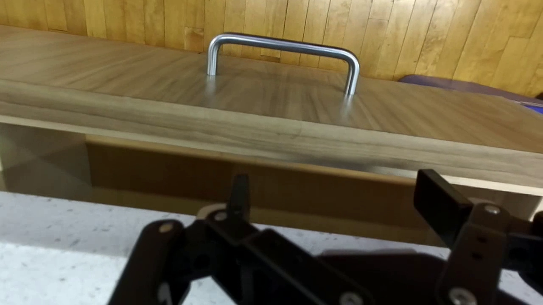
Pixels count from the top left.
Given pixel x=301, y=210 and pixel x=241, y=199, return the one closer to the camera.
Looks like pixel x=241, y=199.
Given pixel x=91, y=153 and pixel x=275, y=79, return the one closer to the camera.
Looks like pixel x=275, y=79.
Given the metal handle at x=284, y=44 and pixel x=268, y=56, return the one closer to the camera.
Looks like the metal handle at x=284, y=44.
